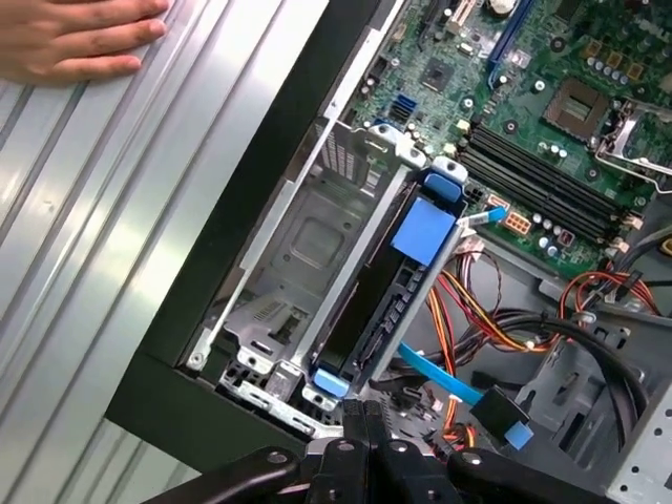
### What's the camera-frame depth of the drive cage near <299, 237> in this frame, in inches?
13.7in

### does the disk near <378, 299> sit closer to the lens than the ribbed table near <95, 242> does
yes

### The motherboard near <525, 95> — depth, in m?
0.328m

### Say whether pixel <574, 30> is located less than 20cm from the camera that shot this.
no

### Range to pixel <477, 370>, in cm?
34.9cm

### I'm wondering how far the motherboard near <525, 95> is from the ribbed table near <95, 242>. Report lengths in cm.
37.9cm

